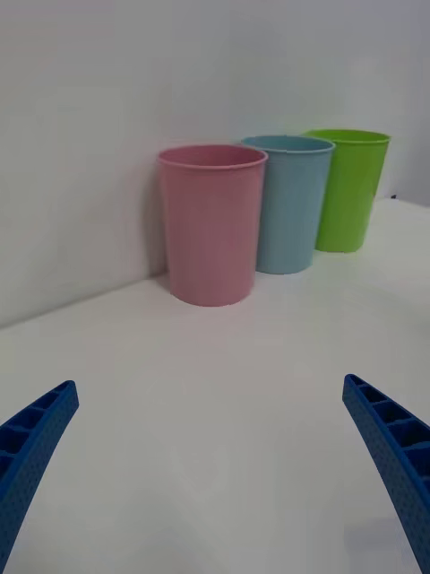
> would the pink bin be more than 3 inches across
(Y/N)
Y
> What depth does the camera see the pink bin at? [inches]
Looks like 19.0 inches.
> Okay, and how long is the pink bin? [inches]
About 10.3 inches, I think.
